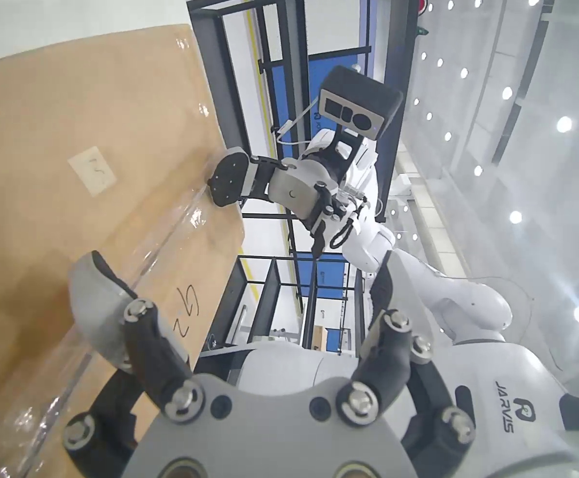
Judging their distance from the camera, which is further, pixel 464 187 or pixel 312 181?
pixel 464 187

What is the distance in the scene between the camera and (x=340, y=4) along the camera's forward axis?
6.793 ft

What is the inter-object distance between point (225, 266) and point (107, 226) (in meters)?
0.157

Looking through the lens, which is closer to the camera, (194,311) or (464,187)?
(194,311)

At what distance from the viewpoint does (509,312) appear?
1.620ft

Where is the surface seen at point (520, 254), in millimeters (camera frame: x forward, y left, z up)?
(3646, -3592, -242)

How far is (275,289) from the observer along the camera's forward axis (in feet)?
5.938

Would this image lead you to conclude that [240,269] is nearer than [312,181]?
No

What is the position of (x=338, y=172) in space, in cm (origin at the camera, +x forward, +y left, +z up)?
(29.4, -6.1, 8.3)

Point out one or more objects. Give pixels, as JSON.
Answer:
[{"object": "clear tape", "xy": [169, 231]}]

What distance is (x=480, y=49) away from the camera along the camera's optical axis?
378.8 centimetres

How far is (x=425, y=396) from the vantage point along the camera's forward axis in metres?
0.070

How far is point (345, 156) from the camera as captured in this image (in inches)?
11.46

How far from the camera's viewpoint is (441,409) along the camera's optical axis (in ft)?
0.216

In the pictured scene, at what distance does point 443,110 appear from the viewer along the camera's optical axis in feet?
15.582

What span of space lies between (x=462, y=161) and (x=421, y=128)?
1.300m

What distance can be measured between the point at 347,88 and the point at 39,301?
0.246 meters

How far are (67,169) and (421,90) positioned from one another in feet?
21.739
